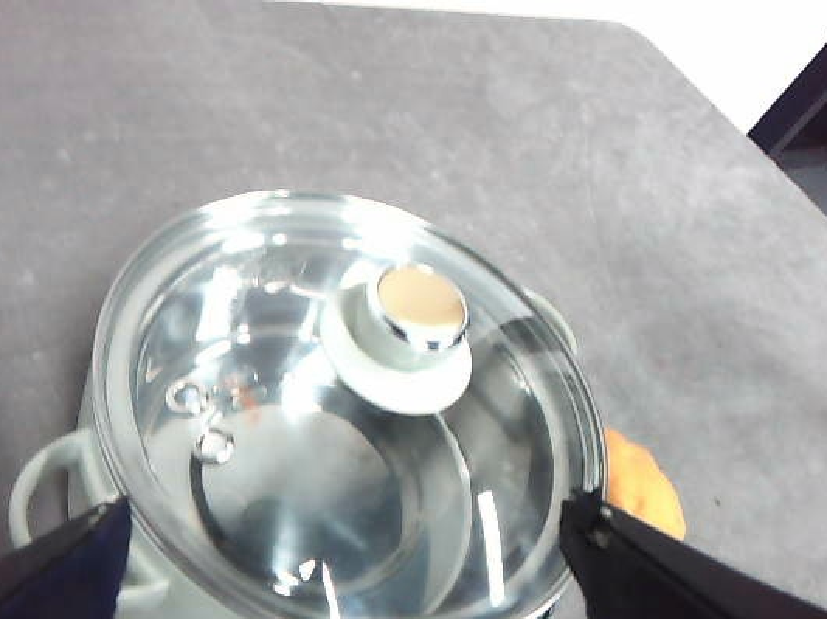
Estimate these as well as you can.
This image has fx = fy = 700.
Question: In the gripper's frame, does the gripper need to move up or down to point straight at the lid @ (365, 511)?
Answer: down

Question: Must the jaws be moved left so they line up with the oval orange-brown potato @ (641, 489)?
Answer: no

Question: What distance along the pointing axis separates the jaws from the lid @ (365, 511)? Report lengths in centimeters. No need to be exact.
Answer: 23 cm

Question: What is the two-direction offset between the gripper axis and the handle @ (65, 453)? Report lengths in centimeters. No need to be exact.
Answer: left by 11 cm, down by 6 cm

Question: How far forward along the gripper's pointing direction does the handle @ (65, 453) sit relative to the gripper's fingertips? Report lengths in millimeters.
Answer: 135 mm

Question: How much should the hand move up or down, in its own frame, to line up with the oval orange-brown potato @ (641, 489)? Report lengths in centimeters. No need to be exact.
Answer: down by 15 cm

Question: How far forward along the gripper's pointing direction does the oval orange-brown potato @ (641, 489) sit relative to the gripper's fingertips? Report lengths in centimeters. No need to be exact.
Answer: 27 cm

